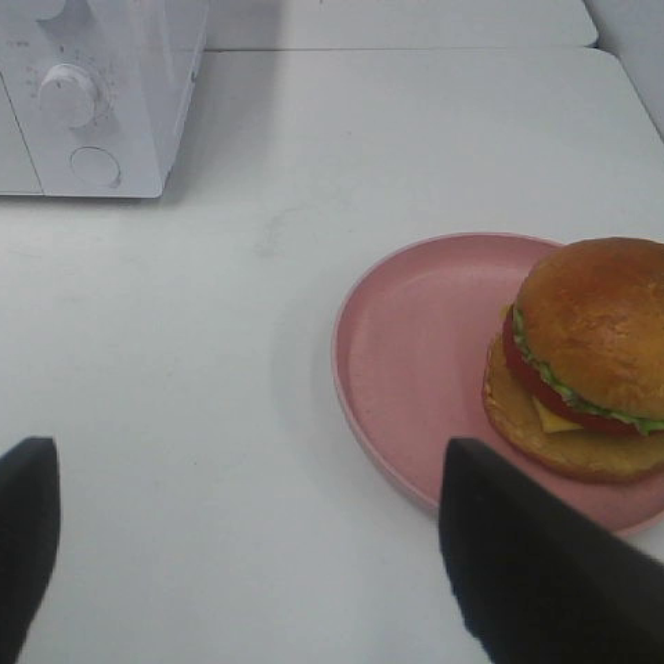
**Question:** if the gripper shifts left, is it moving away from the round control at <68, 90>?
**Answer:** No.

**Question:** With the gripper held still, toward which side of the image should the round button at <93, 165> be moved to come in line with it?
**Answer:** Right.

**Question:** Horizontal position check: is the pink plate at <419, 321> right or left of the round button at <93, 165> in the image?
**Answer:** Right.

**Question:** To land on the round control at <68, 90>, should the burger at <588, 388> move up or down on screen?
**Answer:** Up.

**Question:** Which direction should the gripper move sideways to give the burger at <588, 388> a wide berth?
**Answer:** Left.

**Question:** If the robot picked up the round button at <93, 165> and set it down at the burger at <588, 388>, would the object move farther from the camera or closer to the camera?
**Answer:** Closer.

